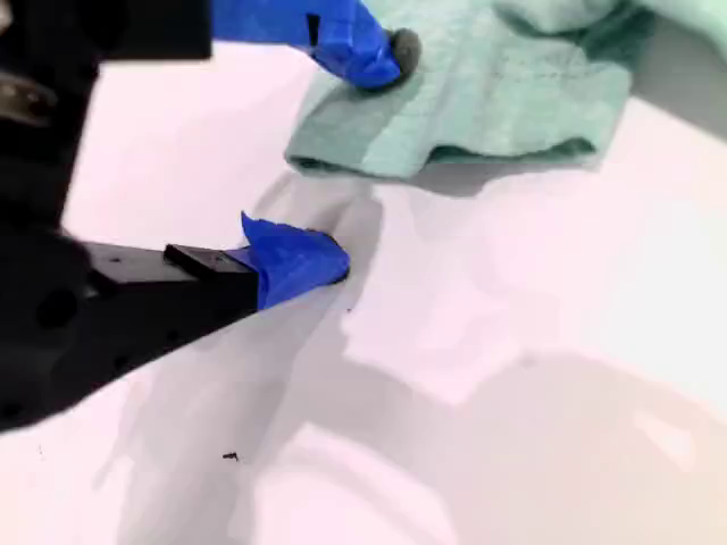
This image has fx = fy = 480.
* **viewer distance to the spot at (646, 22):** 12.4 centimeters
